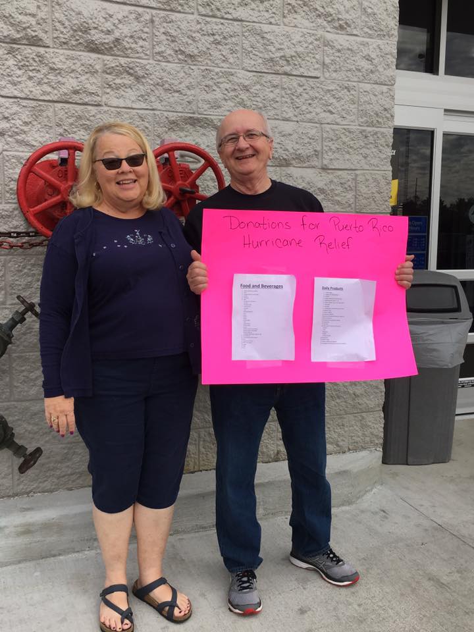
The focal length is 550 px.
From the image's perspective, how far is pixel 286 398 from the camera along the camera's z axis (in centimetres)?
229

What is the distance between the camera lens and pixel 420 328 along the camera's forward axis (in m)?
3.38

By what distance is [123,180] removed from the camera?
195 centimetres

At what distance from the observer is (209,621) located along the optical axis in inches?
87.3

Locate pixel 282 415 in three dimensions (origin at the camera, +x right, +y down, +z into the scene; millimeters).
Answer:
(195, 424, 2355)

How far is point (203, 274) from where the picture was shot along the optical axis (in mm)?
2055

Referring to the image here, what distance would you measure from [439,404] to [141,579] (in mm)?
2238

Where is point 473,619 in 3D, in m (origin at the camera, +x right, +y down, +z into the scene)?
(0.94, 1.21, 2.21)

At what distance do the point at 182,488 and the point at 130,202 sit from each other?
1.63 m

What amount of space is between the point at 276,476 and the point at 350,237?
148 cm

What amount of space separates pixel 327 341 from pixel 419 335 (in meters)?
1.36

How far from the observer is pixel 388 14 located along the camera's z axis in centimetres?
316

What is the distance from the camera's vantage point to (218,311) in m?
2.14

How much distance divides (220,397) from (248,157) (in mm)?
959

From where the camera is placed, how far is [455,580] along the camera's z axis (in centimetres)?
247

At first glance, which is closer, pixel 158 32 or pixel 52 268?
pixel 52 268

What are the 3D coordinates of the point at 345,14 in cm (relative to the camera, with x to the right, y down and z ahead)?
(60, -168, 308)

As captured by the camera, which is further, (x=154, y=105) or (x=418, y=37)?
(x=418, y=37)

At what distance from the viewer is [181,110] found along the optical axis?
288 centimetres

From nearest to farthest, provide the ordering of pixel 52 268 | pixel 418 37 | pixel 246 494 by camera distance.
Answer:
pixel 52 268 → pixel 246 494 → pixel 418 37

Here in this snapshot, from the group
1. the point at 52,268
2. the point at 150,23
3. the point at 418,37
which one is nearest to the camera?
the point at 52,268

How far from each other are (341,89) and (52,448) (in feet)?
8.27

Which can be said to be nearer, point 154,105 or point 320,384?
point 320,384
